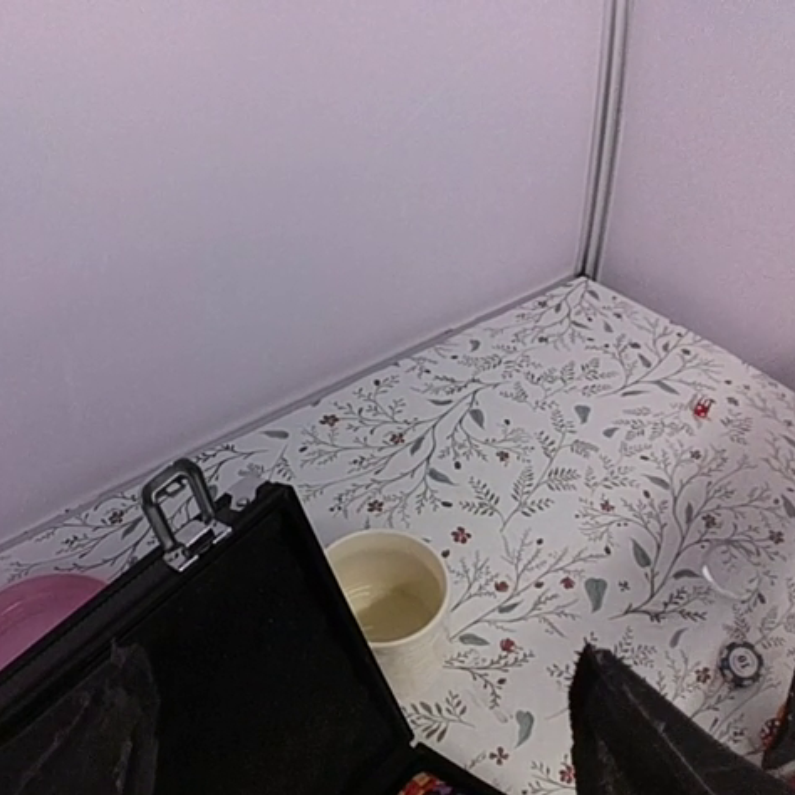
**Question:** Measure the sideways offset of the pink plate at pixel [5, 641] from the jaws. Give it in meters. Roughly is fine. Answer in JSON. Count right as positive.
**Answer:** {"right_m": -0.30}

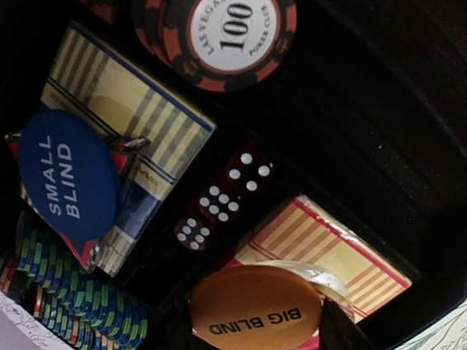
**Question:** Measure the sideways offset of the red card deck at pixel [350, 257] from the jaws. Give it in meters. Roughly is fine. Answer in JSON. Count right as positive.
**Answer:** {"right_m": 0.03}

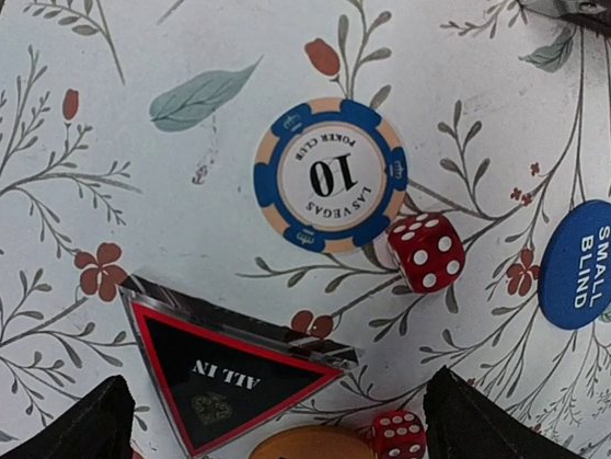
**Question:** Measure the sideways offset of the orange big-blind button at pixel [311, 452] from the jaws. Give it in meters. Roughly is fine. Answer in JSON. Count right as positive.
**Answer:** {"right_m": 0.01}

